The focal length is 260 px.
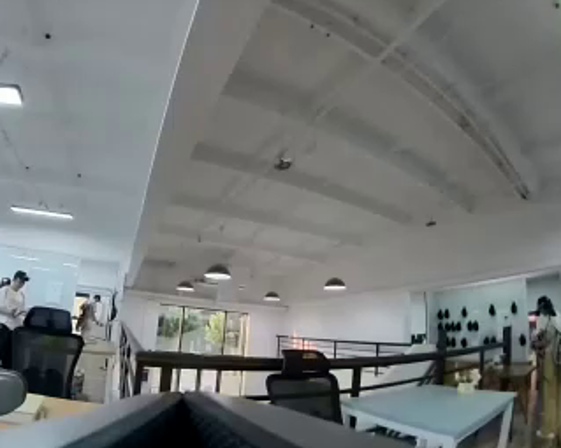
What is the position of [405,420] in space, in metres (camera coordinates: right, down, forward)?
(0.730, 0.969, 1.200)

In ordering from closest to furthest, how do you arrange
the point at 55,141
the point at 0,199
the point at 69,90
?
the point at 69,90 → the point at 55,141 → the point at 0,199

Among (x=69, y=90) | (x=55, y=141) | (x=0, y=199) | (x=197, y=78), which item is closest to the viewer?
(x=197, y=78)

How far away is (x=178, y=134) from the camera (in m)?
1.31

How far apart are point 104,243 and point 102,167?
183.9 centimetres

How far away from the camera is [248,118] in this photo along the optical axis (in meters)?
3.29

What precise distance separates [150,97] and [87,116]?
966 millimetres

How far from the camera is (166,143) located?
1.36 metres

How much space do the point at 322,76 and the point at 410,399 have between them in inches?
113.17

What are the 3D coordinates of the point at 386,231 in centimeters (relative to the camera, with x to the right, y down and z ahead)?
(243.8, 12.7, 637.5)

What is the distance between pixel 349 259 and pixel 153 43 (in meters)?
6.11

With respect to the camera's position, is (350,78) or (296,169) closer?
(350,78)

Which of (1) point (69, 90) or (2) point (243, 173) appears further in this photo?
(2) point (243, 173)

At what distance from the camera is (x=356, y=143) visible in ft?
11.61

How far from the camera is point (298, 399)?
1267 mm

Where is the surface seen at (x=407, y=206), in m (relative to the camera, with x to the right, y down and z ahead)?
(2.569, -0.385, 5.571)

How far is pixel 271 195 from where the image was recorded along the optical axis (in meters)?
5.01

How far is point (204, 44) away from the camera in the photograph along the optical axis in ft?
2.86

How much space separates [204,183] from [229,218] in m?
1.15

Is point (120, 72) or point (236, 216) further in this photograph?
point (236, 216)

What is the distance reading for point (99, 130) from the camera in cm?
303.7

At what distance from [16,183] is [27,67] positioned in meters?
3.18

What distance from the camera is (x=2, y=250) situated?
3399mm
